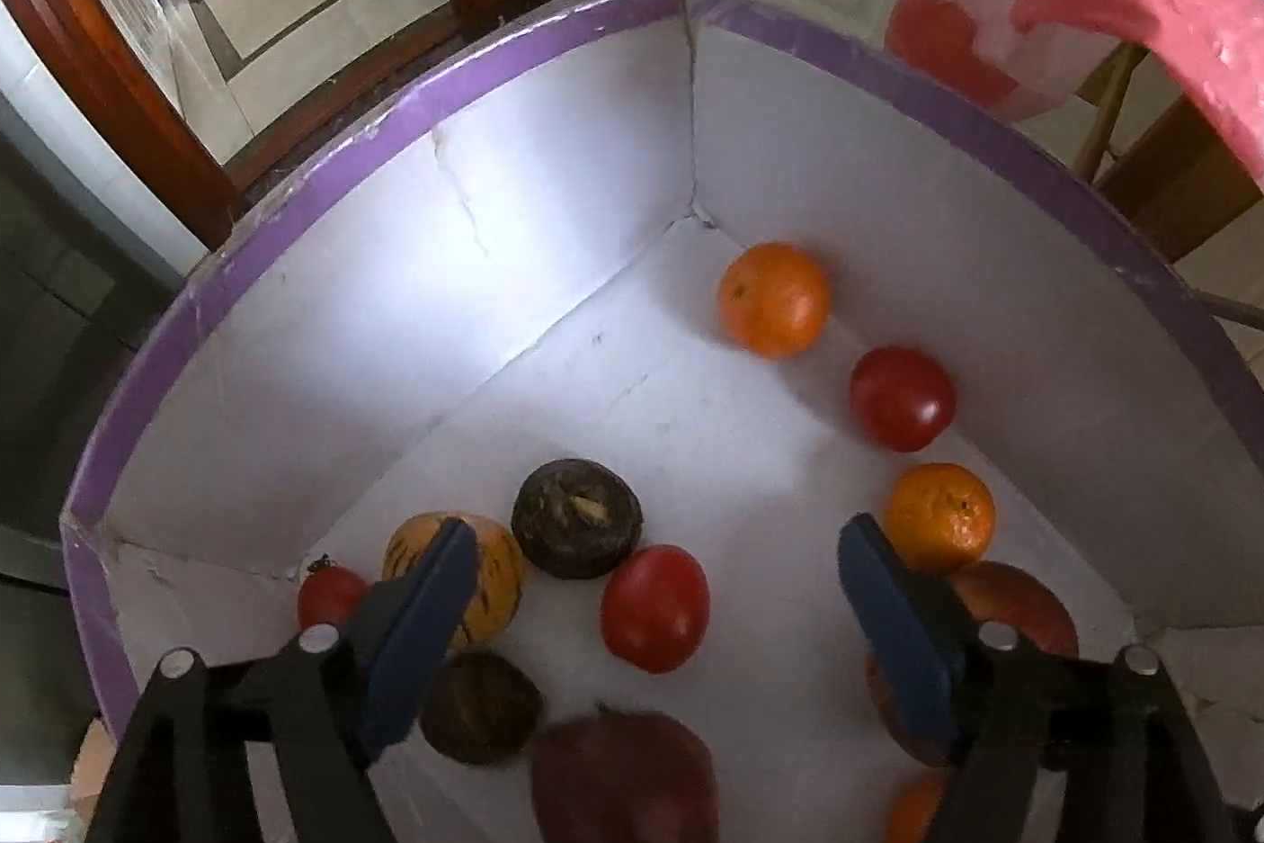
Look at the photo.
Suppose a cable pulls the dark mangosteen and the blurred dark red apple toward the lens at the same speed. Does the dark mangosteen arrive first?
No.

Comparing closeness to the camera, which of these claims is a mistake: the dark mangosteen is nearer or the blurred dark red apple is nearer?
The dark mangosteen is nearer.

